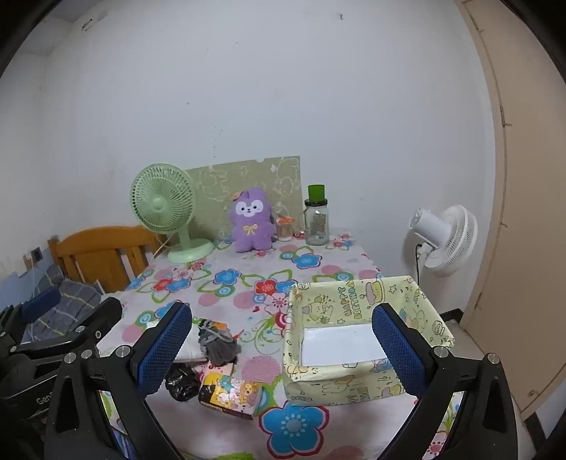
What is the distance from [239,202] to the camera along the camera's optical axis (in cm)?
72.1

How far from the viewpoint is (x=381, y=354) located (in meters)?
0.276

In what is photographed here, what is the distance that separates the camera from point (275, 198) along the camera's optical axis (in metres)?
0.785

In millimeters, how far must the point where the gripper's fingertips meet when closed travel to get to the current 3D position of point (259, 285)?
392

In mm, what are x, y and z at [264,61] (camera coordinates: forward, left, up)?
(586, 61, 655)

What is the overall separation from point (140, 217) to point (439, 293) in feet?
4.734

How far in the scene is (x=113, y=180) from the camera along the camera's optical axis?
0.720 meters

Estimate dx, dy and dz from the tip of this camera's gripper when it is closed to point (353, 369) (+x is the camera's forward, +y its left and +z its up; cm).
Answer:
(4.6, -6.8, -8.5)

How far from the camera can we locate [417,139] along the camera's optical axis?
0.689 m

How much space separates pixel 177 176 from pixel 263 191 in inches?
12.42

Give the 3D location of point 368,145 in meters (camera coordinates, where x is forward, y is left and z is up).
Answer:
(0.710, -0.323, 0.359)

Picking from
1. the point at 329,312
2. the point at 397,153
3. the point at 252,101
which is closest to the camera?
the point at 329,312

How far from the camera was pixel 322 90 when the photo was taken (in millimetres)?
633

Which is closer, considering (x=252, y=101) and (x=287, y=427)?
(x=287, y=427)

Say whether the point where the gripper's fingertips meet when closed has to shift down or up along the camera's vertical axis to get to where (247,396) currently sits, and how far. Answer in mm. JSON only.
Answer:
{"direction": "down", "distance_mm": 155}

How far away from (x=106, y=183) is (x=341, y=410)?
1.110 metres

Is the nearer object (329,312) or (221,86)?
(329,312)

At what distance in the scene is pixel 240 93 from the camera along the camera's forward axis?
2.085 feet

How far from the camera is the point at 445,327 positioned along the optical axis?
18.8 cm

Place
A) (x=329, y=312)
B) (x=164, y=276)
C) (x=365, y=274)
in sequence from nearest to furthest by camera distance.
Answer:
(x=329, y=312), (x=365, y=274), (x=164, y=276)

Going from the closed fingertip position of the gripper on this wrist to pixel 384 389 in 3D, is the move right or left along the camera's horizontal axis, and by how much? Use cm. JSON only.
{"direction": "right", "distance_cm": 12.3}

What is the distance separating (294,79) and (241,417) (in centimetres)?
90.5

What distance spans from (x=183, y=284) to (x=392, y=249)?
2.687 feet

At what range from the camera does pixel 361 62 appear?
1.899 feet

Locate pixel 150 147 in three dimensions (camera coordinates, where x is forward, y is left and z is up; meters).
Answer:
(0.688, 0.514, 0.375)

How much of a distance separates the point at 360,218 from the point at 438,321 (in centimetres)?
64.8

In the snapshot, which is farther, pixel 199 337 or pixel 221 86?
pixel 221 86
